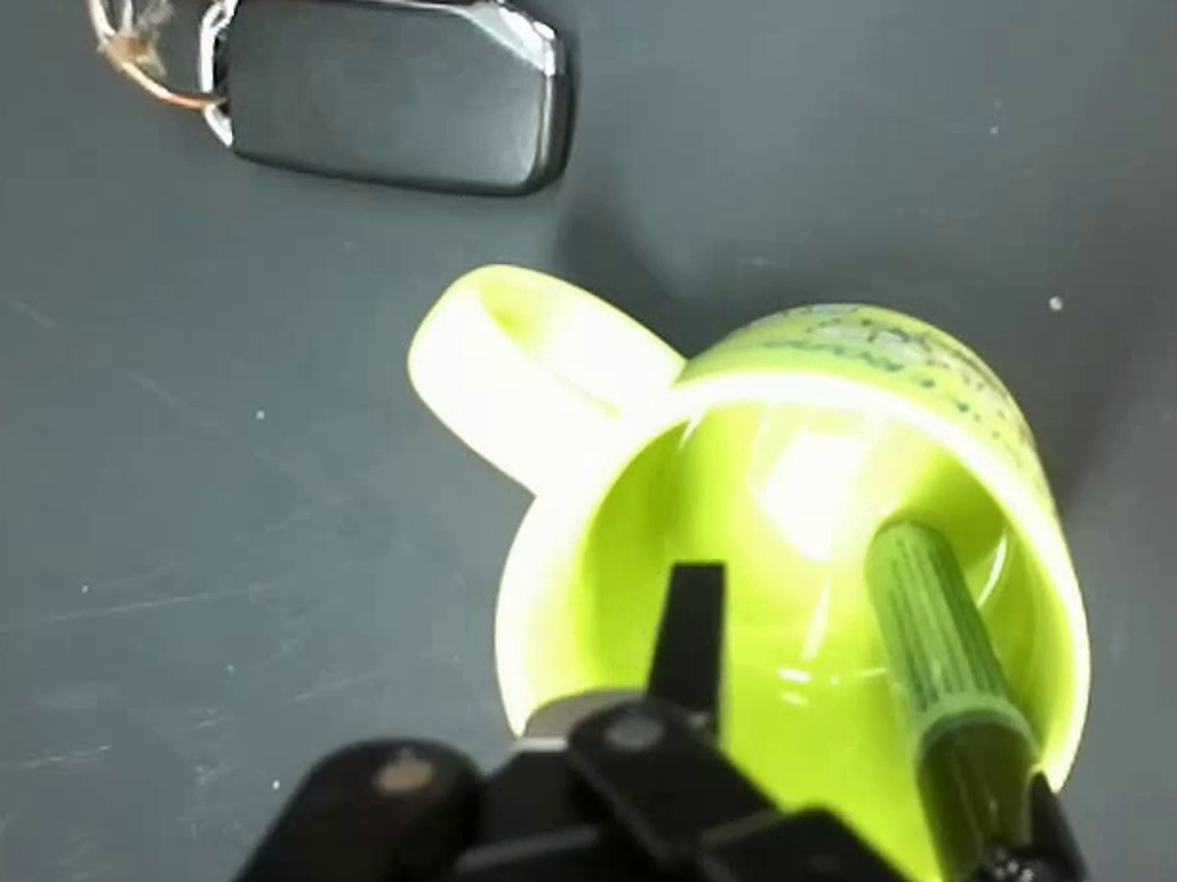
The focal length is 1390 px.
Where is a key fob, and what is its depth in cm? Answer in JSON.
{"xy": [390, 90], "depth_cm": 27.4}
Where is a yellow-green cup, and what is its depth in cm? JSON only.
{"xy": [736, 460], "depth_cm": 28.5}
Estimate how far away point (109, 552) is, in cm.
31.9
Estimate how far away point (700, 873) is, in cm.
9.6
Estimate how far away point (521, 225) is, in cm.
28.8
